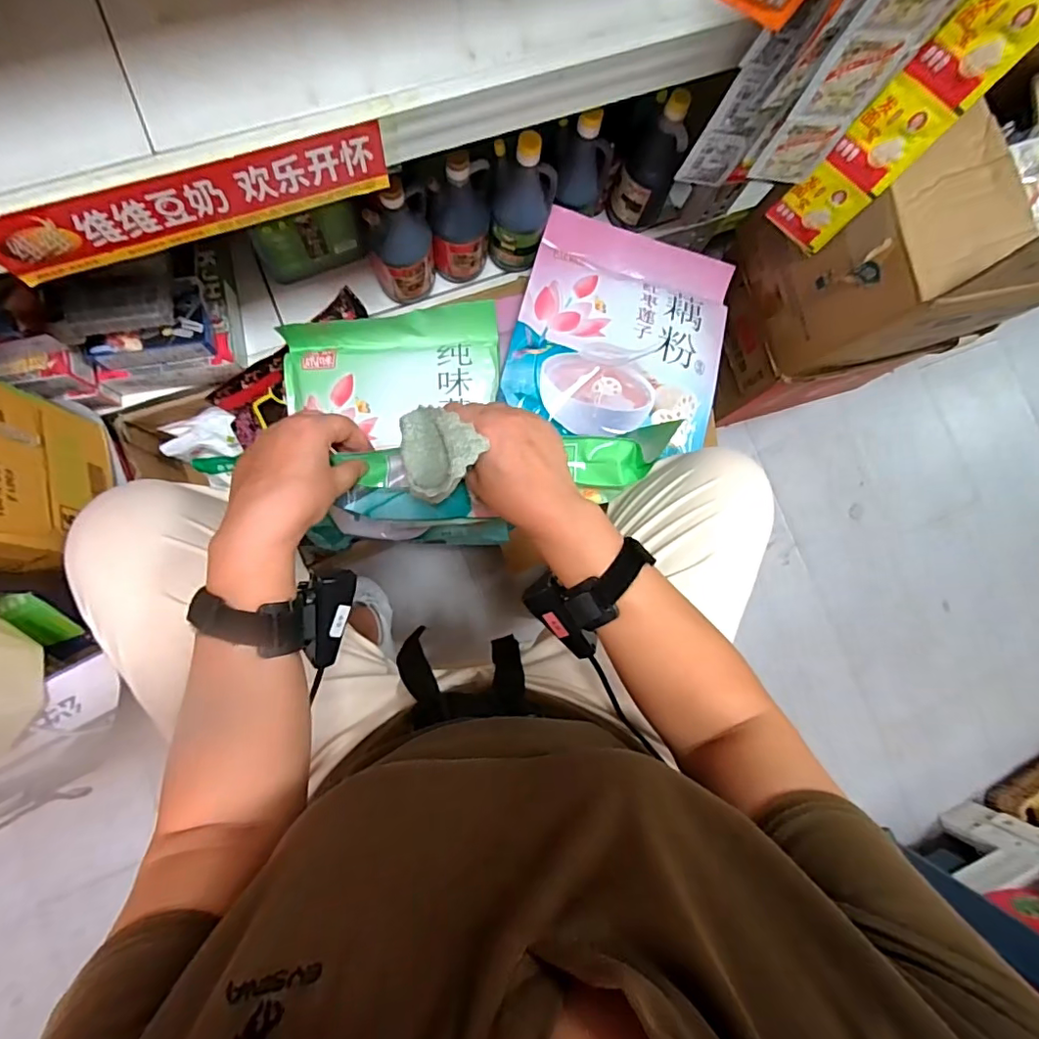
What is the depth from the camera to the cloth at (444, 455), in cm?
40.2
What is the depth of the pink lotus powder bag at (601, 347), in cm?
76.9
